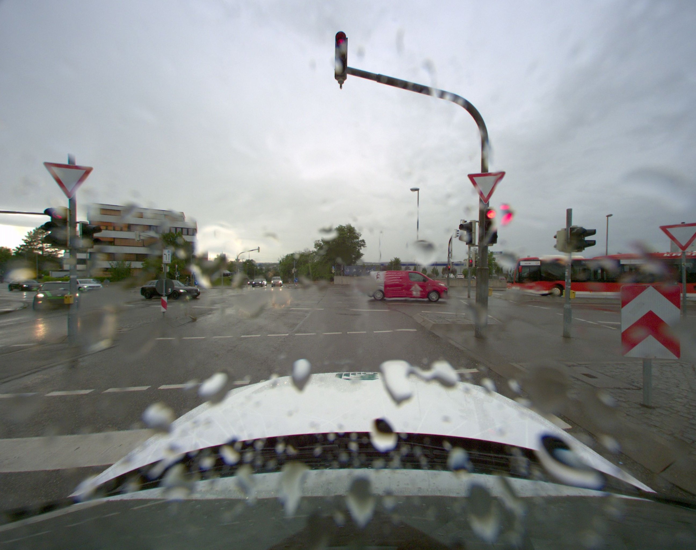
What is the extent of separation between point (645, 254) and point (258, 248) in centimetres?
4297

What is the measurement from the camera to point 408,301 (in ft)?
51.5

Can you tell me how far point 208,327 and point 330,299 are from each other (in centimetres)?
925

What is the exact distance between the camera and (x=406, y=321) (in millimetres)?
8406

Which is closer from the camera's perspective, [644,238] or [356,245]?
[644,238]

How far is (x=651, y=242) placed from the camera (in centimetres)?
734

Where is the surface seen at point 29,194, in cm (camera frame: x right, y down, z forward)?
(-674, -163, 542)

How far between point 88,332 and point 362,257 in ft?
156

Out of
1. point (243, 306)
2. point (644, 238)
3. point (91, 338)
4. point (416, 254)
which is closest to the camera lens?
point (91, 338)

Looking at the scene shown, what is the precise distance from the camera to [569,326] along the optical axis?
301cm

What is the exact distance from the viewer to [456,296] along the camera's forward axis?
17979mm

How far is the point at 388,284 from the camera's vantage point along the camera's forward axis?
16025 mm

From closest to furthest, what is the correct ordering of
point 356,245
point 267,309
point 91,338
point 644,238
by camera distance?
point 91,338, point 644,238, point 267,309, point 356,245

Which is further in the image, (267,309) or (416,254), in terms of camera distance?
(416,254)

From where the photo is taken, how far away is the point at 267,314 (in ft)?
34.6

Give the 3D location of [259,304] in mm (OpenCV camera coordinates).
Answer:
(-5344, 1750, 14846)

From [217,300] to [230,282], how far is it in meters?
47.5

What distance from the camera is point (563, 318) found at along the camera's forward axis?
3.05 m

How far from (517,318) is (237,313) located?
11.2 metres

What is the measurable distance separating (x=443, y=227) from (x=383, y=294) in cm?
981

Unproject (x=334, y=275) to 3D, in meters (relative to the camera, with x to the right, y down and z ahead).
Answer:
(-3.48, 0.38, 49.44)

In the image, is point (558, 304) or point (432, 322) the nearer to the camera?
point (558, 304)

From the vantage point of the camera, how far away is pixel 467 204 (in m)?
6.44
